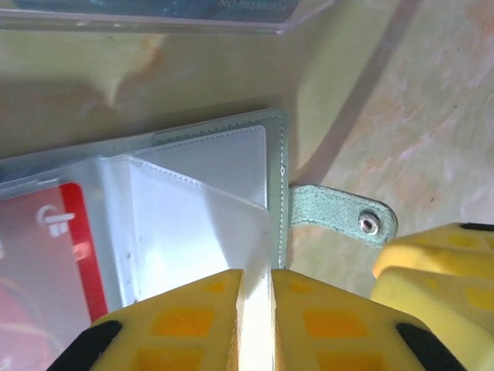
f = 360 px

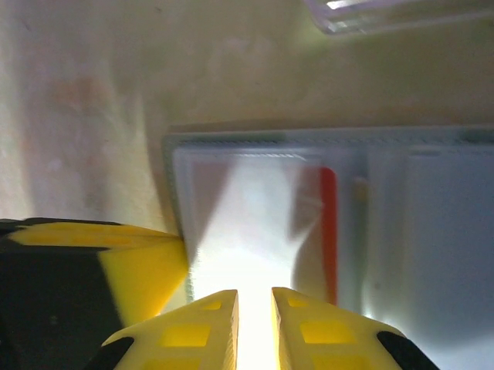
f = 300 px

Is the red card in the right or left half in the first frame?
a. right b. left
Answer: b.
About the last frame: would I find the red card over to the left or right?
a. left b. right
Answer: b.
